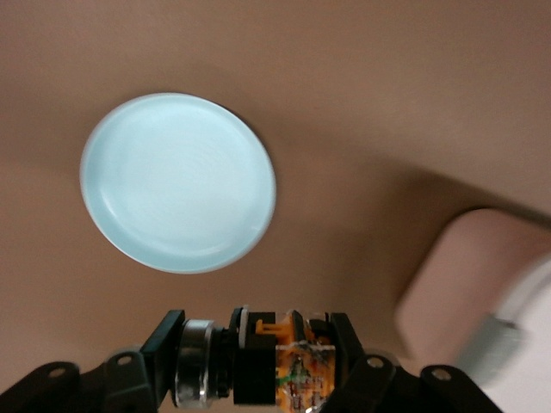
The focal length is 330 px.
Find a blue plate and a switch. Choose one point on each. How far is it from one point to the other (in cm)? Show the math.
Blue plate: at (177, 183), depth ≈ 34.1 cm
Switch: at (273, 367), depth ≈ 12.4 cm
Difference in the image plane ≈ 13.3 cm
Depth difference = 34.1 − 12.4 = 21.7 cm
Straight-line distance = √(difference in the image plane² + depth difference²) = √(13.3² + 21.7²) = 25.5 cm
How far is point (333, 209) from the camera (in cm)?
37.4
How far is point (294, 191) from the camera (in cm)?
36.2
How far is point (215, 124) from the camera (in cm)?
32.0
